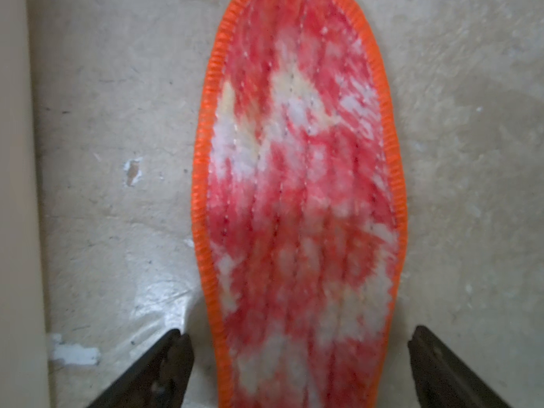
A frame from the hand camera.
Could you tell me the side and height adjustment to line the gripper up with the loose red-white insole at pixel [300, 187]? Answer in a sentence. That's 0.001 meters right and 0.049 meters up.
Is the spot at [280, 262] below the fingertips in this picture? No.
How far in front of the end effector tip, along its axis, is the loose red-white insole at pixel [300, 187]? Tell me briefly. Close to 0.020 meters.
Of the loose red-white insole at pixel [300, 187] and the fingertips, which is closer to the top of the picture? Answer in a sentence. The loose red-white insole at pixel [300, 187] is nearer the top of the picture than the fingertips.
